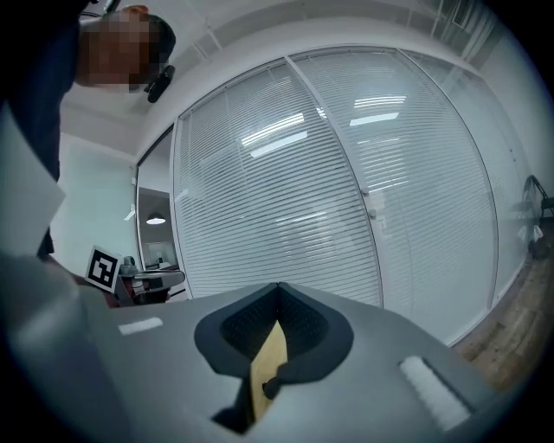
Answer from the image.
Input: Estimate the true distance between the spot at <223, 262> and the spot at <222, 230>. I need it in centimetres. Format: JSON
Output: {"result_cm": 18}
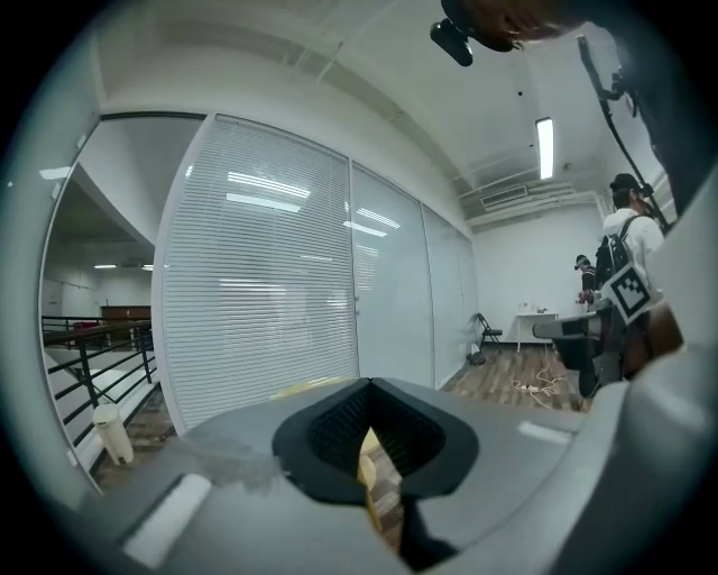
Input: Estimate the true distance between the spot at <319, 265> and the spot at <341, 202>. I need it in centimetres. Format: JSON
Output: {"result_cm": 57}
